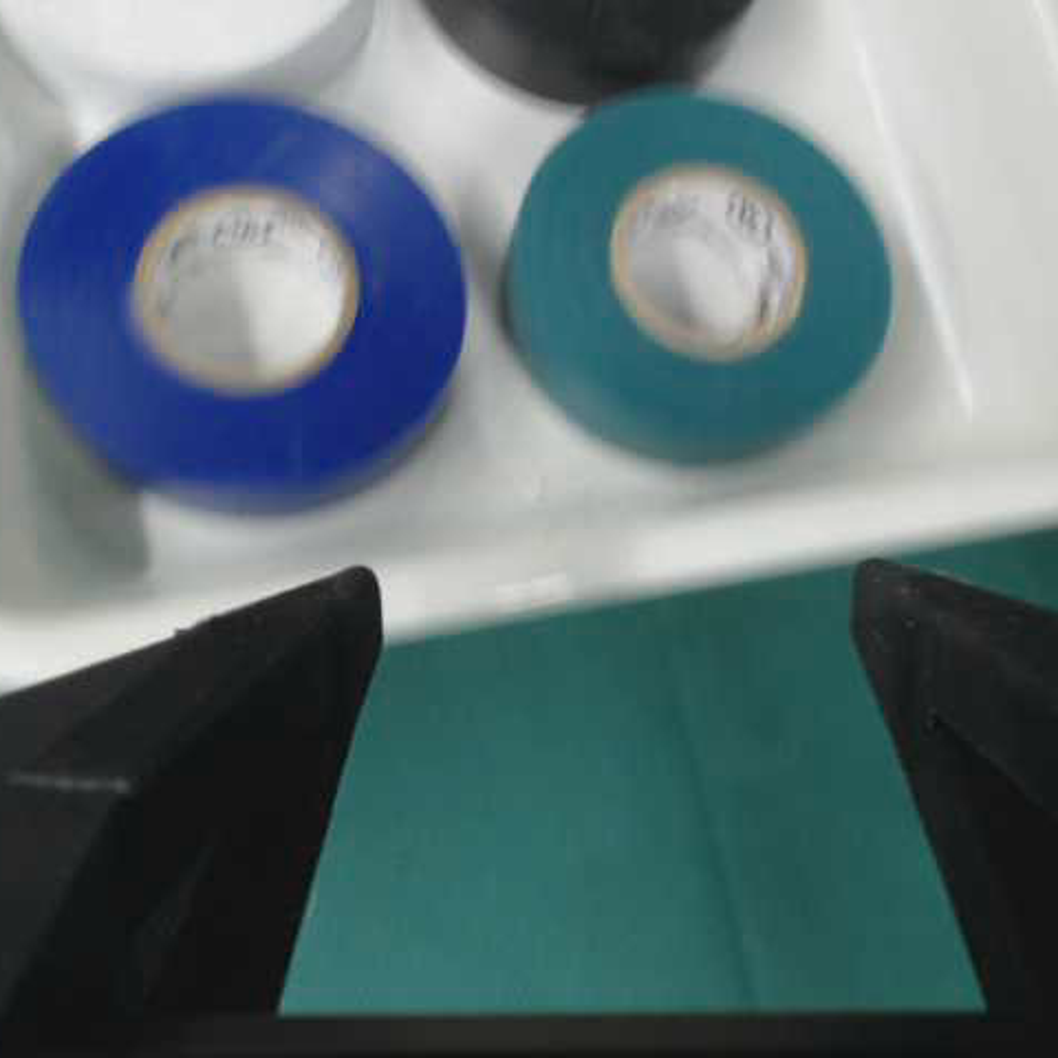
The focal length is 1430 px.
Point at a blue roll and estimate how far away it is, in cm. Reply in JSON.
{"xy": [82, 331], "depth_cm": 23.9}
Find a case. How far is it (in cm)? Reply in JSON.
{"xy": [1054, 373], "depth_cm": 27.1}
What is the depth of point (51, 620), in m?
0.209
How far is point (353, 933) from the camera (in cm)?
24.2
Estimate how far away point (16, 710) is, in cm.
10.3
